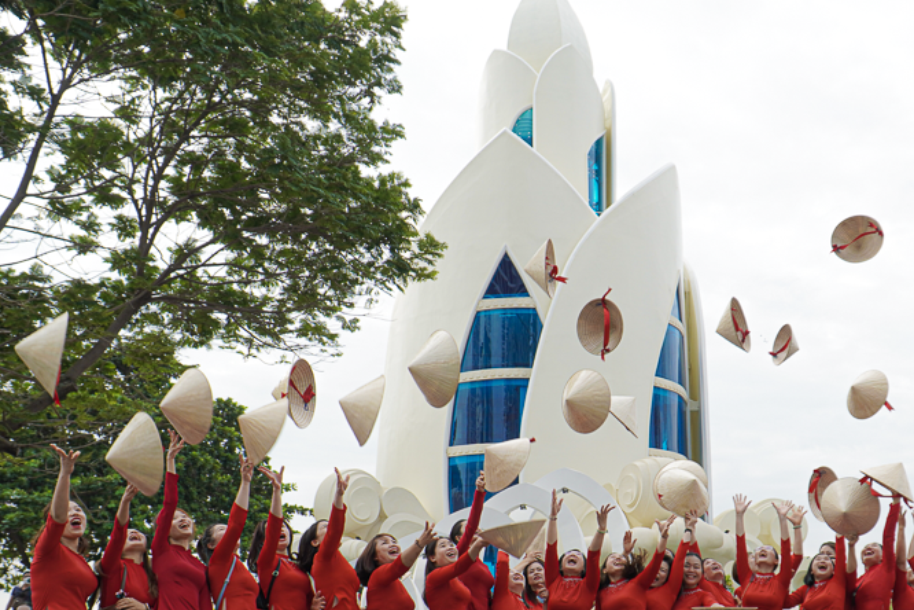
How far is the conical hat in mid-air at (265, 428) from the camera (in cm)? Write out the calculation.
Edges: (258, 408), (258, 465)
Physical span ≈ 32.4 cm
Span in pixels = 465 - 408 = 57 px
Focal length ≈ 1020 px
Distance from the camera = focal length · physical span / span in pixels = 1020 · 32.4 / 57 = 579.8 cm
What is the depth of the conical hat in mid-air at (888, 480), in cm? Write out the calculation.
Edges: (860, 471), (911, 504)
Physical span ≈ 39.5 cm
Span in pixels = √((911 - 860)² + (504 - 471)²) = 61 px
Distance from the camera = focal length · physical span / span in pixels = 1020 · 39.5 / 61 = 660.5 cm
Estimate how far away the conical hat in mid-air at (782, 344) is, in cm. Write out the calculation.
Edges: (768, 353), (793, 334)
Physical span ≈ 28.1 cm
Span in pixels = √((793 - 768)² + (353 - 334)²) = 31 px
Distance from the camera = focal length · physical span / span in pixels = 1020 · 28.1 / 31 = 924.6 cm
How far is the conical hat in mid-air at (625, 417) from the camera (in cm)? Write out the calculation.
Edges: (630, 395), (632, 435)
Physical span ≈ 37.6 cm
Span in pixels = √((632 - 630)² + (435 - 395)²) = 40 px
Distance from the camera = focal length · physical span / span in pixels = 1020 · 37.6 / 40 = 958.8 cm
